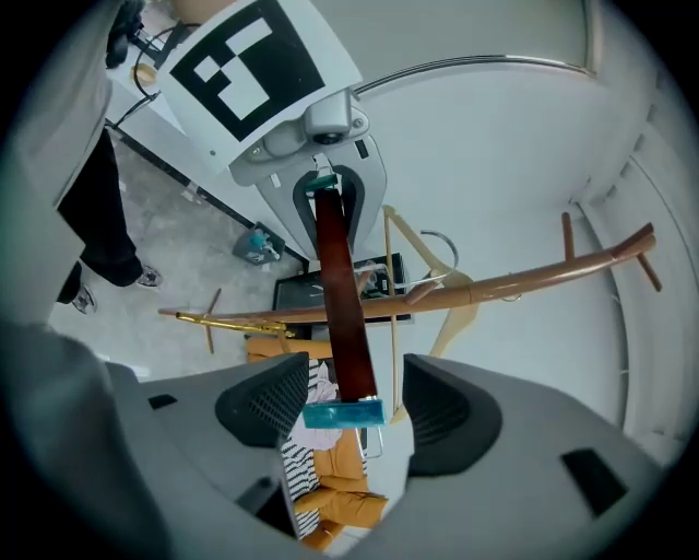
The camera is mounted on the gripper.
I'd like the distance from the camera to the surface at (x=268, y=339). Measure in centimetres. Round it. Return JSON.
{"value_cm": 89}
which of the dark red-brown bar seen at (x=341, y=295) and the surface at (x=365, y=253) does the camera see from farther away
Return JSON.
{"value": "surface at (x=365, y=253)"}
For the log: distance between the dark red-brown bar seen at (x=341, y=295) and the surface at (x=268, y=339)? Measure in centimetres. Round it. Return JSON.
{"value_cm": 98}
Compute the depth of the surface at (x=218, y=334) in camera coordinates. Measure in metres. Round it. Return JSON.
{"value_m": 0.85}
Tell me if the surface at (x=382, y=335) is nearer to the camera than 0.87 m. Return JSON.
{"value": false}
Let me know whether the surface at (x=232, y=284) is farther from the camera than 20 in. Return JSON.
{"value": true}
